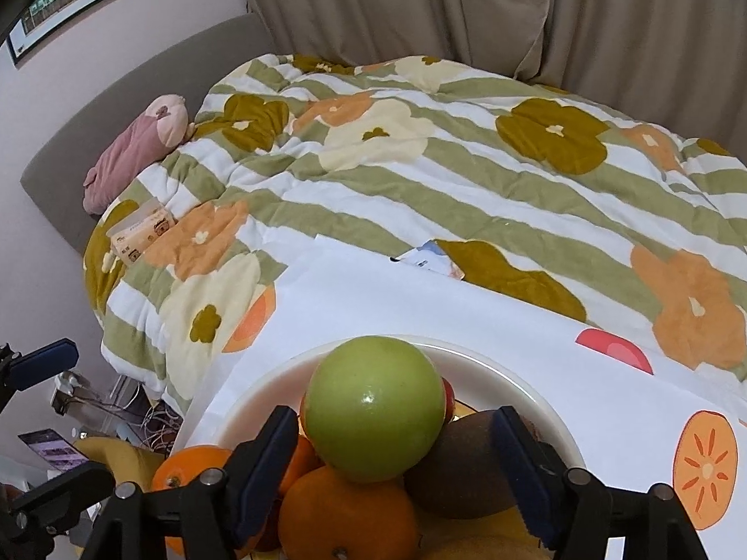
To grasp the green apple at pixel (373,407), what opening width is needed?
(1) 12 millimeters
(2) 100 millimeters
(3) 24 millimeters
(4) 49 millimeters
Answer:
4
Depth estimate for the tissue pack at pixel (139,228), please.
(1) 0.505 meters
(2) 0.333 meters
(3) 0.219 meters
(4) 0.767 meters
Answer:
1
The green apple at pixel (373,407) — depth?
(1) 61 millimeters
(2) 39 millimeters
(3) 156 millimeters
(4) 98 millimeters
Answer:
4
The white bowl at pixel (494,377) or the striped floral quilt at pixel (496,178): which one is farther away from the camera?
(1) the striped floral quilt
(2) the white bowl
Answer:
1
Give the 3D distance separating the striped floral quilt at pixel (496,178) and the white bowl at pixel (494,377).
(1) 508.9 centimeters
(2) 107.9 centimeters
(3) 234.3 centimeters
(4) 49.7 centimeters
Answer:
4
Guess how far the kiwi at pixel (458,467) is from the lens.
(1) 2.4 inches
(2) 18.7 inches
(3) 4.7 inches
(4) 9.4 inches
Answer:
3
